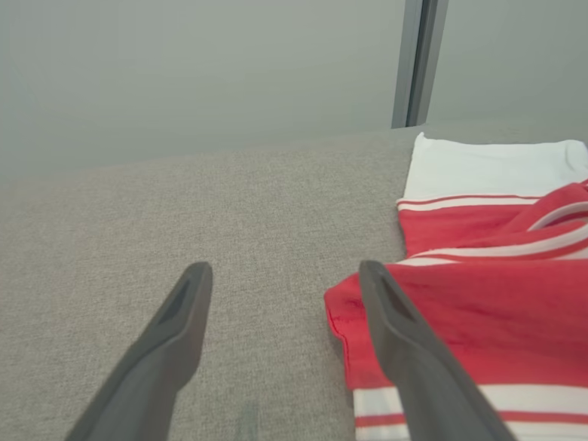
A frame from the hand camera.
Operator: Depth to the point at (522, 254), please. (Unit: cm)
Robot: 14.2 centimetres
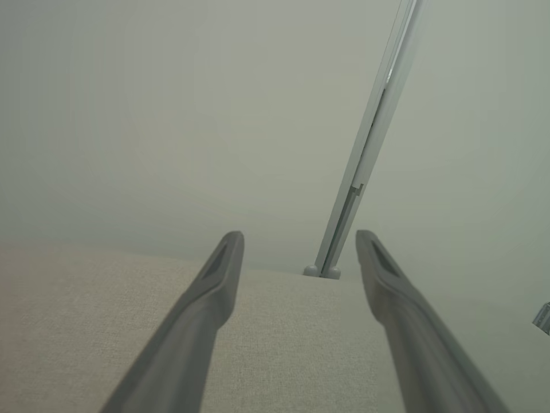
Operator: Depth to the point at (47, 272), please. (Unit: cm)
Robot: 35.7 centimetres
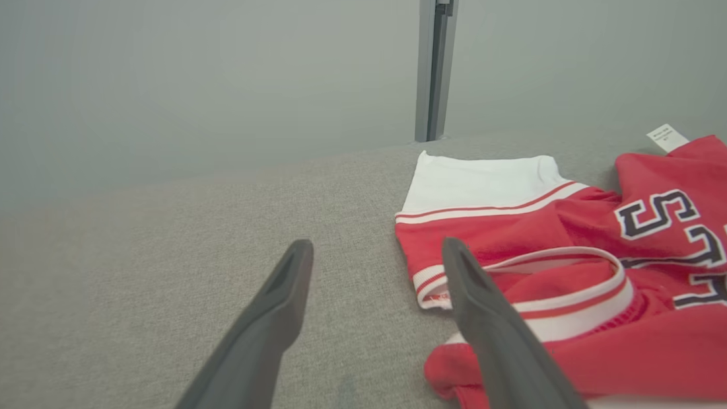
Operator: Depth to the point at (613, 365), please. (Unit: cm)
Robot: 11.3 centimetres
